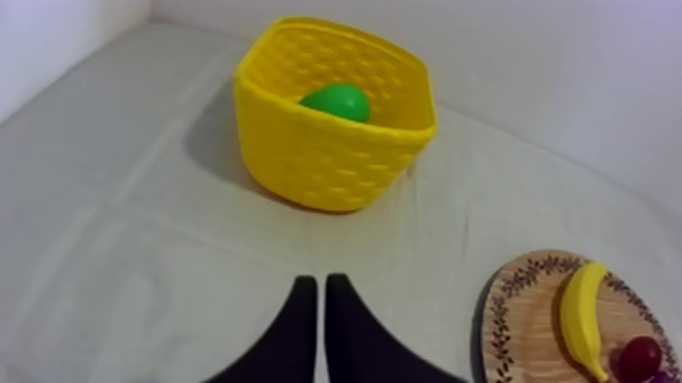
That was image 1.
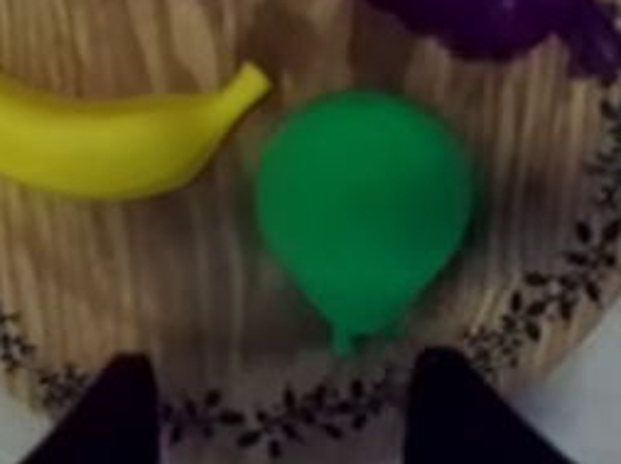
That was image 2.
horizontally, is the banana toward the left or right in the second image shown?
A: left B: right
A
